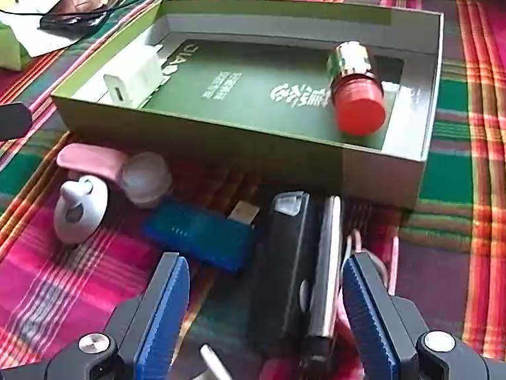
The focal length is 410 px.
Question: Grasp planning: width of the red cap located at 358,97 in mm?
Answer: Looks like 27 millimetres.

